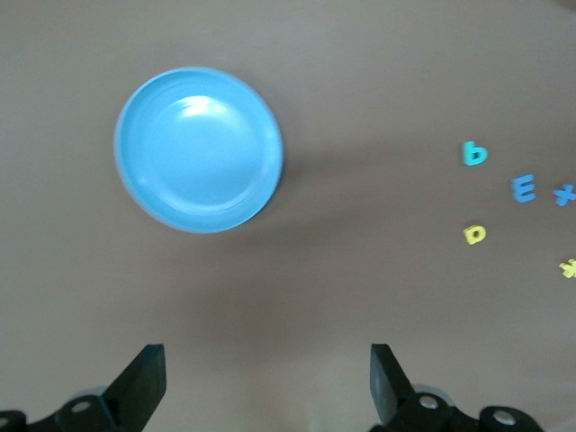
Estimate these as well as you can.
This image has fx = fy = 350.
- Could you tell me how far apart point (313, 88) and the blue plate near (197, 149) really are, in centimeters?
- About 16.1 cm.
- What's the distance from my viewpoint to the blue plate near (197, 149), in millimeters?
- About 434 mm.
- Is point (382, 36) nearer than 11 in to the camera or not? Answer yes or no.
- No.
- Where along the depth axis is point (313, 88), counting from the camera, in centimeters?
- About 41.9 cm.
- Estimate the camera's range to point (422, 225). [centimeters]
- About 48.2 cm.
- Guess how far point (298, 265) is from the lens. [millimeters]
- About 495 mm.
